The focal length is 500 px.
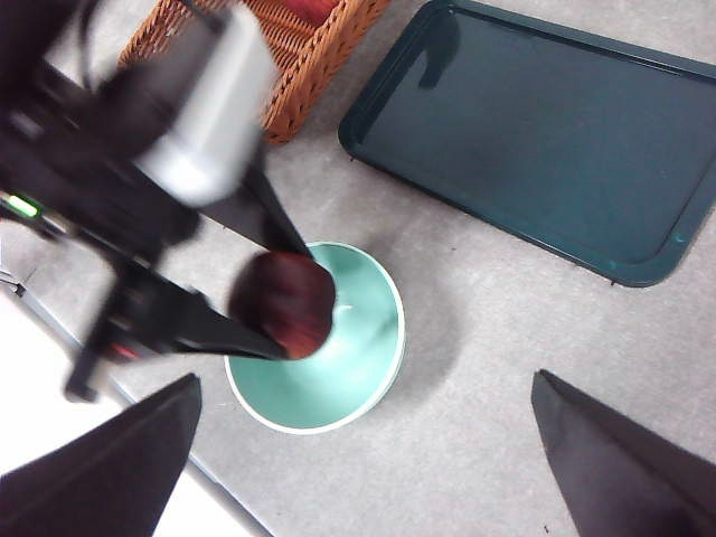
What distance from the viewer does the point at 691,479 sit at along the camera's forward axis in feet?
0.24

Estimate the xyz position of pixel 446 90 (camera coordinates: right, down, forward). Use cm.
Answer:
(6.4, -14.2, 40.4)

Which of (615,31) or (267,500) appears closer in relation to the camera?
(267,500)

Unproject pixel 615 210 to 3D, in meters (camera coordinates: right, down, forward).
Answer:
(0.161, -0.036, 0.329)

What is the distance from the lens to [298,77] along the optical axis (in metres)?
0.38

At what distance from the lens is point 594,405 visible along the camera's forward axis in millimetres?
101

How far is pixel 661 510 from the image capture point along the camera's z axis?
77mm

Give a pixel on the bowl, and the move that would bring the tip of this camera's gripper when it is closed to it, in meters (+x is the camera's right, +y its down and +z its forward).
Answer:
(348, 370), offset (-0.014, 0.043, 0.227)

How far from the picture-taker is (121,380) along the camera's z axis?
407 mm

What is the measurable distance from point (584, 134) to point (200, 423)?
34.4 cm

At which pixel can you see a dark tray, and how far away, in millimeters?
(537, 134), 366 millimeters

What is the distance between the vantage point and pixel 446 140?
0.39 m

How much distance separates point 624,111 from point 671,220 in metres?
0.09

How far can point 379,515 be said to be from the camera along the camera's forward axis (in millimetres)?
313

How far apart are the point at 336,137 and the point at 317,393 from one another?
0.696 ft

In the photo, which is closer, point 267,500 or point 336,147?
point 267,500

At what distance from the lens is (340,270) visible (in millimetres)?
348

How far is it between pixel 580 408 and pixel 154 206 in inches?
6.29

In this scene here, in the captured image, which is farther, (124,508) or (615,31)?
(615,31)

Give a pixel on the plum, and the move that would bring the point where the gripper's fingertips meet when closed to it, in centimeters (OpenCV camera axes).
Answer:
[285, 303], offset (-3.9, -1.2, 11.5)
